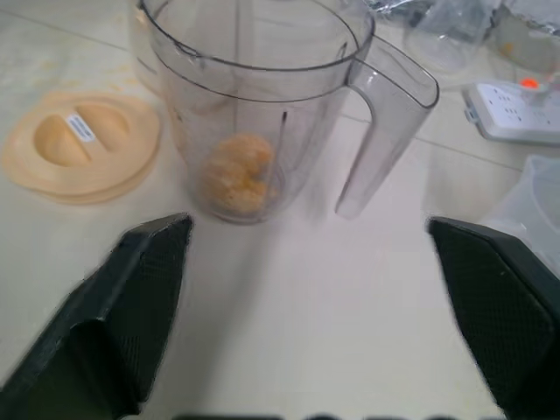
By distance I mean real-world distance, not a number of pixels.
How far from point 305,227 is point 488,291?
0.245 metres

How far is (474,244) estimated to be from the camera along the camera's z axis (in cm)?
7.7

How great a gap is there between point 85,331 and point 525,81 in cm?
63.6

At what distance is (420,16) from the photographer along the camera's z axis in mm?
513

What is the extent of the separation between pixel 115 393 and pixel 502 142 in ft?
1.672

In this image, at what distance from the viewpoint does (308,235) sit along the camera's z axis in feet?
1.023

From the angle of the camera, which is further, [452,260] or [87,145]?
[87,145]

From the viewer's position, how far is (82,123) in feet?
1.062

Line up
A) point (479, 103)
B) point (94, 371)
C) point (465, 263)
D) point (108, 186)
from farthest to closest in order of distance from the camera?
point (479, 103), point (108, 186), point (465, 263), point (94, 371)

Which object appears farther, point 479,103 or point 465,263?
point 479,103

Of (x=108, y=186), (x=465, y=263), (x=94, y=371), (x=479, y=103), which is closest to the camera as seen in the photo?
(x=94, y=371)

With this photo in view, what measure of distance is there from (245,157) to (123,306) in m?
0.191

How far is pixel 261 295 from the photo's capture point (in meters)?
0.276

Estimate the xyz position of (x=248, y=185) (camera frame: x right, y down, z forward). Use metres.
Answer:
(-0.022, -0.018, 0.272)

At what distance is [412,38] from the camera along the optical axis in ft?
1.745

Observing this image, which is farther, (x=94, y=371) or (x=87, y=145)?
(x=87, y=145)

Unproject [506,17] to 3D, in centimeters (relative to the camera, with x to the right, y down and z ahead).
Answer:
(35.0, -29.3, 52.2)

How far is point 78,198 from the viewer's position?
29.4 centimetres

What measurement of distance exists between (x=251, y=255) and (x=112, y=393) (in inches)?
9.20

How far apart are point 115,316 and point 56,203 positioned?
0.290 meters

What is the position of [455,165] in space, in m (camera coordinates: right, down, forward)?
(0.208, -0.050, 0.400)

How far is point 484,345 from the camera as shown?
0.243 feet

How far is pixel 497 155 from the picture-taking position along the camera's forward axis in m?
0.423
